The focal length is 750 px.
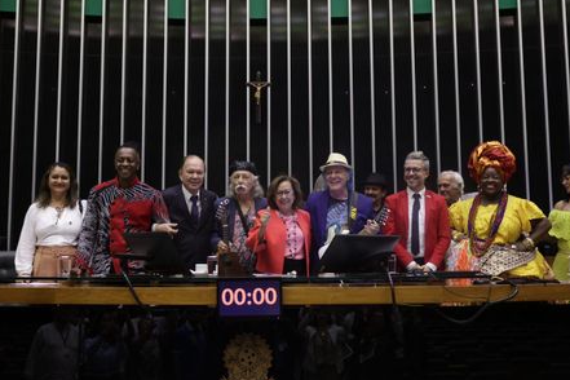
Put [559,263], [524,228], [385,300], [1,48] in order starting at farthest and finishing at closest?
[1,48] → [559,263] → [524,228] → [385,300]

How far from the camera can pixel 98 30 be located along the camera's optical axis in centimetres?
824

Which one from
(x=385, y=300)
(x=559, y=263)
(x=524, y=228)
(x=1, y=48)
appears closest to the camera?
(x=385, y=300)

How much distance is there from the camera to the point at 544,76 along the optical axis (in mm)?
8031

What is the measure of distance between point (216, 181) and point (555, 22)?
4.07 m

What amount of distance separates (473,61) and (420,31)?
0.67m

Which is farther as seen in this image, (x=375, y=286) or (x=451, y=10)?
(x=451, y=10)

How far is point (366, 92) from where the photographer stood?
8.27 metres

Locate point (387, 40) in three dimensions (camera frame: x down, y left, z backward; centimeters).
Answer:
(-166, -114, -834)

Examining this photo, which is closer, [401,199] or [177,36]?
[401,199]

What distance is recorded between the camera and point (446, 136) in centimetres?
815

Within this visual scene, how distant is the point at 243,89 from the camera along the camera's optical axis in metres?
8.28

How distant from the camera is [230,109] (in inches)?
324

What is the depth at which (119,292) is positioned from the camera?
335 centimetres

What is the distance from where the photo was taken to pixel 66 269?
3.88m

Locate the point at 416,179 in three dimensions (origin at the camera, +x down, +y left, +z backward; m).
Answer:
(-0.07, -0.80, -4.55)

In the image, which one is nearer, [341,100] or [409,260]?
[409,260]

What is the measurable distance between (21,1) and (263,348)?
6046 mm

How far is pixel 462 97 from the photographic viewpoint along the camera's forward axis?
8174 millimetres

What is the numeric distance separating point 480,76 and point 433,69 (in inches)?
20.0

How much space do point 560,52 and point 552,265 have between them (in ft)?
11.6

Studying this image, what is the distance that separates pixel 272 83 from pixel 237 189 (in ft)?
13.6

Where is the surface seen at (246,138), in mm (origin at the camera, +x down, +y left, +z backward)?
(-561, 426, -8223)
